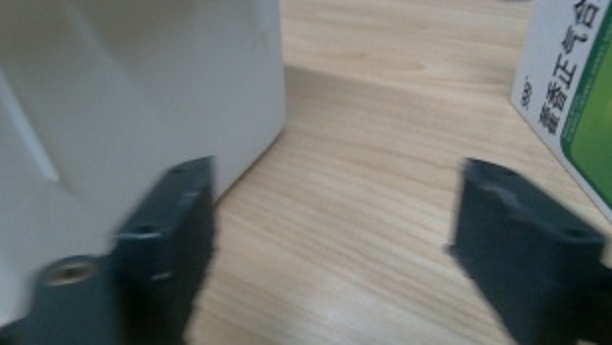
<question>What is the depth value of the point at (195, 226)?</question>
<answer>0.08 metres</answer>
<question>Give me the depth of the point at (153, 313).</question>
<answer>0.07 metres</answer>
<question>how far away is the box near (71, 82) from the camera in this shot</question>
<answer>0.11 metres</answer>
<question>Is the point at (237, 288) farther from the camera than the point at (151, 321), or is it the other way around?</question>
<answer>The point at (237, 288)</answer>
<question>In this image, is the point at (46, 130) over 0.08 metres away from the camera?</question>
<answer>Yes</answer>
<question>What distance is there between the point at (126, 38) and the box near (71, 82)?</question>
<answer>0.02 metres</answer>
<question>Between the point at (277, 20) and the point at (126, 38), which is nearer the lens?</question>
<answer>The point at (126, 38)</answer>
